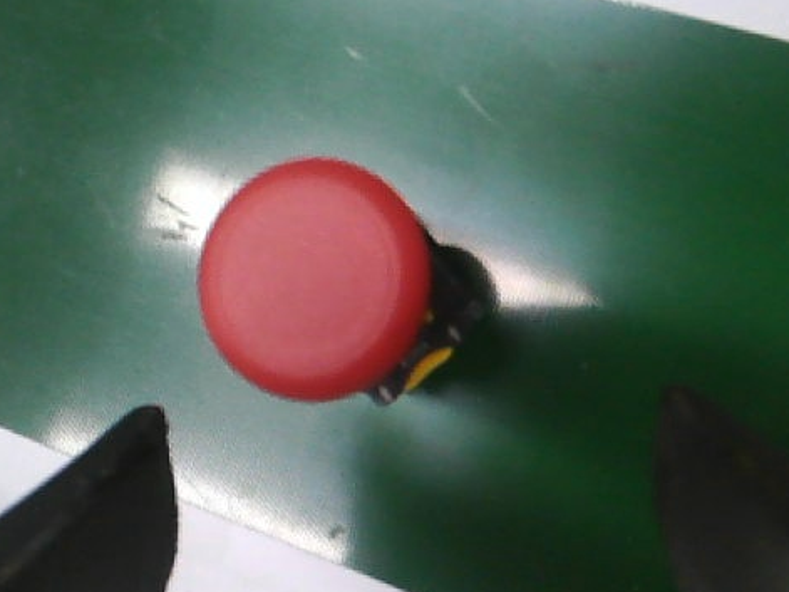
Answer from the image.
Operator: For my lab report, what is the width of the red button seen at (x=315, y=255), in cm?
Robot: 3.1 centimeters
